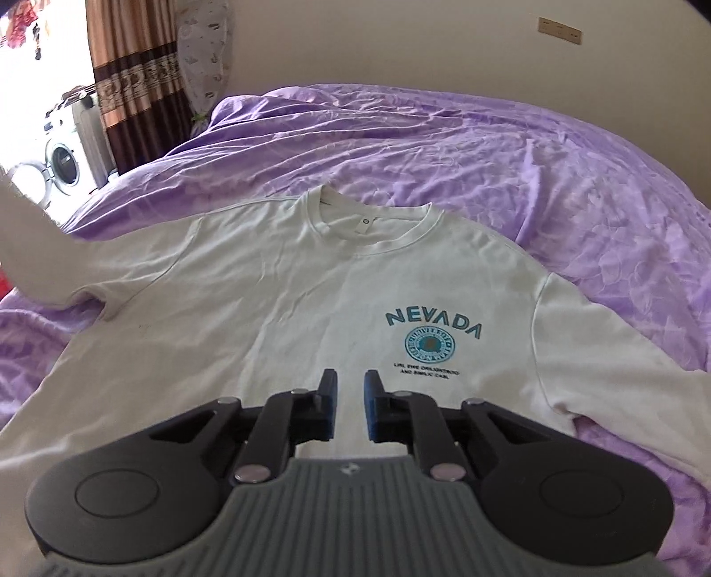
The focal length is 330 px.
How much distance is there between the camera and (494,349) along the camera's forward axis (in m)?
0.288

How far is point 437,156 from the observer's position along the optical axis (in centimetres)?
56.8

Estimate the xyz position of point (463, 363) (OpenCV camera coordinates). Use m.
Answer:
(0.101, 0.058, 0.279)

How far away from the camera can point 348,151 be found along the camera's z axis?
0.574 m

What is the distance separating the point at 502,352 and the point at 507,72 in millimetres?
1676

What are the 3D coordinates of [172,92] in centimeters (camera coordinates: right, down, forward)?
(-99.4, -115.6, 140.7)

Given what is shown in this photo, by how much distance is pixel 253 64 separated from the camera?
152.4 cm

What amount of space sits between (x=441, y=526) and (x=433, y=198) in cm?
47.3

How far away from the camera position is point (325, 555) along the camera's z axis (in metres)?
0.037

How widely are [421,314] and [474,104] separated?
842 millimetres

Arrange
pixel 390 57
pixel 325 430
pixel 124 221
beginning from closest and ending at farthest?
pixel 325 430 → pixel 124 221 → pixel 390 57

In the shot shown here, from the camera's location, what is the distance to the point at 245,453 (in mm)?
62

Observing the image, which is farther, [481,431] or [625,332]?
[625,332]

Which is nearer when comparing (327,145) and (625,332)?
(625,332)

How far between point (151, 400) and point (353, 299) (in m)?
0.221

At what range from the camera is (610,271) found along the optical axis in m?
0.344

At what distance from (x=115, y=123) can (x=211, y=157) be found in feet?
3.809

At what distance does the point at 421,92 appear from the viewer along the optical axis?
90.3 cm

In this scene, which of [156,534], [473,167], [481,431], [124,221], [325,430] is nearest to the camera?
[156,534]

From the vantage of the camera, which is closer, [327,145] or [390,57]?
[327,145]

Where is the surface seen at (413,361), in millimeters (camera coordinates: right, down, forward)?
(56, 55, 285)

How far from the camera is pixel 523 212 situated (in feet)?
1.420

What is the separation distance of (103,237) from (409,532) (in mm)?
565
